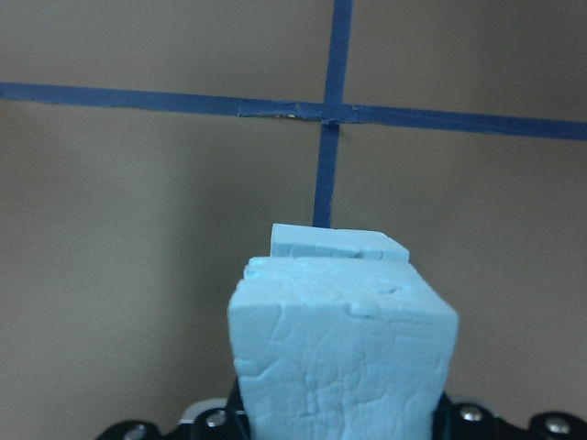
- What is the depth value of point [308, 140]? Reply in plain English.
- 0.233 m from the camera.
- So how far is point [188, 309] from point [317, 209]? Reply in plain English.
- Around 0.093 m, point to point.
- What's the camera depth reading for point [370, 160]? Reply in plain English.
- I'd estimate 0.234 m.
